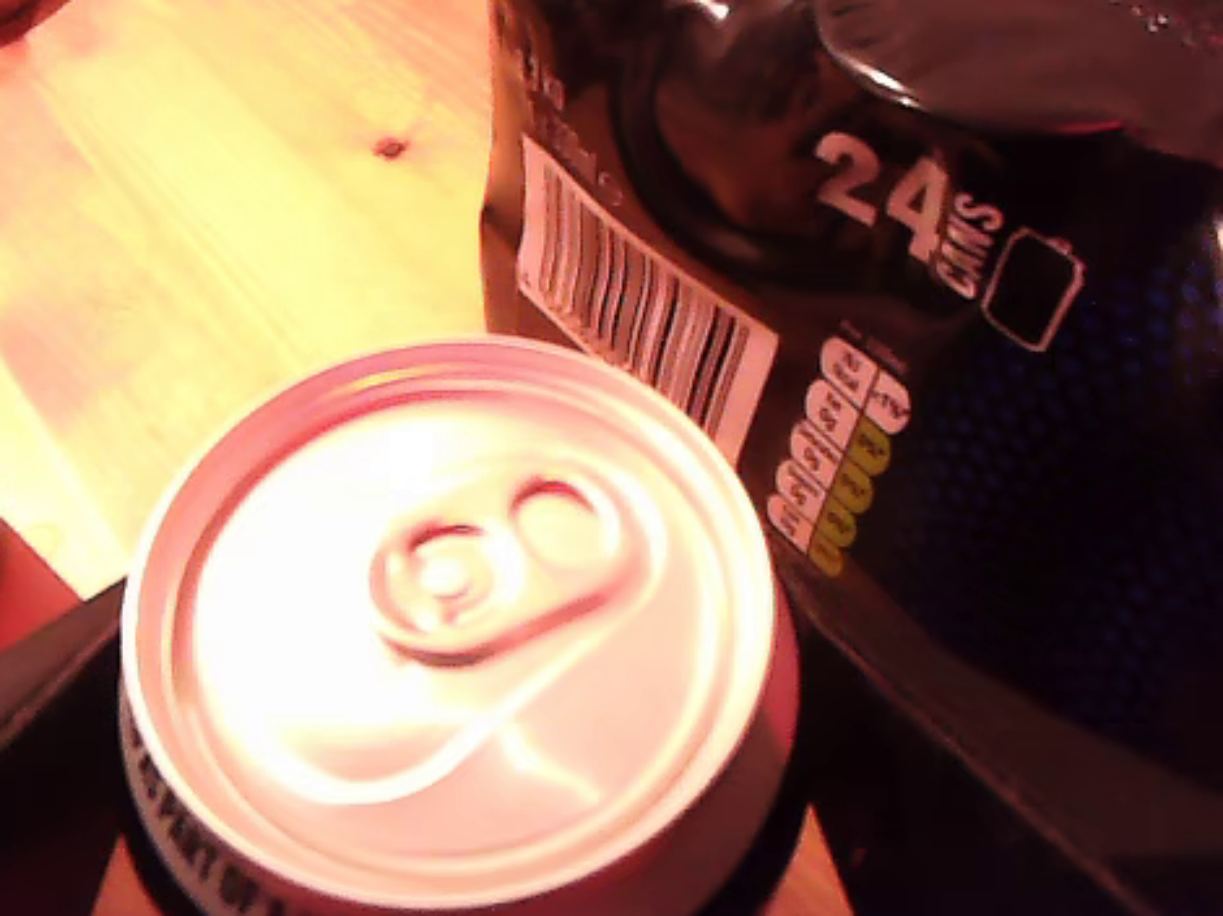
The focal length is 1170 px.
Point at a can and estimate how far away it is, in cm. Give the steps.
Location: (459, 646)
Edges: (123, 654), (794, 654)
Size in the image = 794 - 123 = 671 px
Real size ≈ 5.5 cm
Depth = focal length * real size / size in the image = 1170 * 5.5 / 671 = 9.6 cm
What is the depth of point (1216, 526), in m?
0.126
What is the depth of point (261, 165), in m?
0.325
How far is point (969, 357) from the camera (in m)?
0.145
